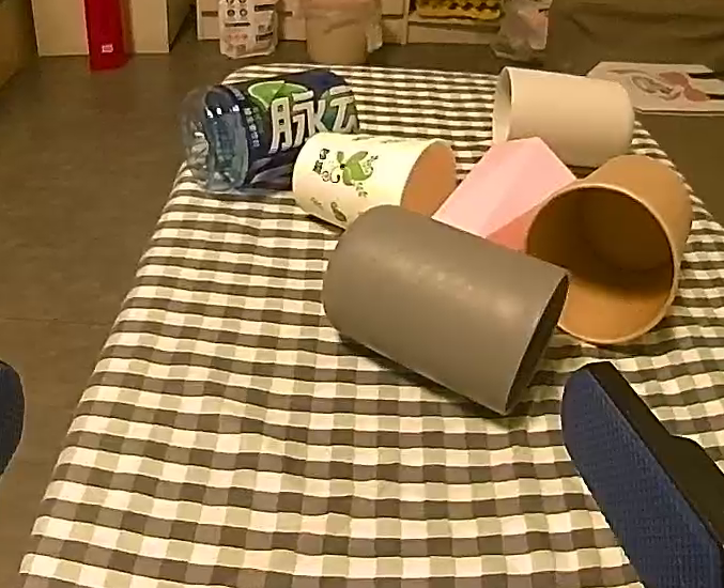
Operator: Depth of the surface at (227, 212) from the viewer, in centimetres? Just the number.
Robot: 40.9
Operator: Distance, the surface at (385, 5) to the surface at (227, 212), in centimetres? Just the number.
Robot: 181.6
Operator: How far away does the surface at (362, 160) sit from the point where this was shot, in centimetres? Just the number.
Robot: 36.2
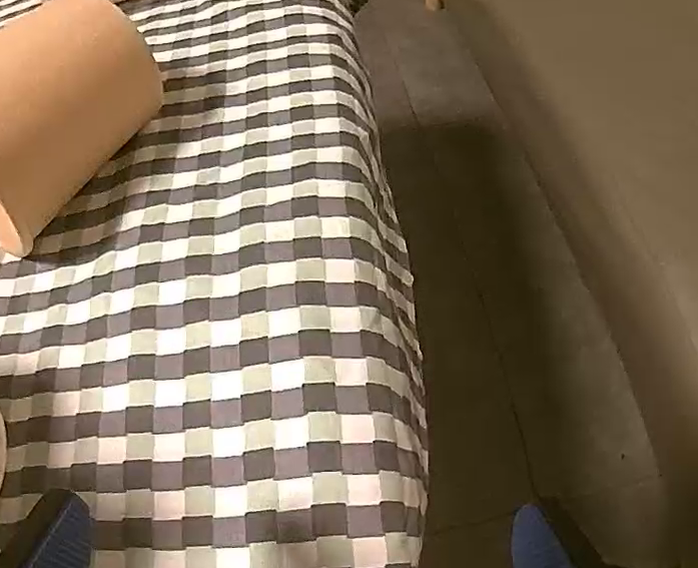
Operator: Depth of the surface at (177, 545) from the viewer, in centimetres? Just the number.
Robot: 16.6
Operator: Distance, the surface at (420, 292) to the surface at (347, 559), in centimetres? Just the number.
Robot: 64.4
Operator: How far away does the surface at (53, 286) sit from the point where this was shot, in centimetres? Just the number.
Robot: 22.5
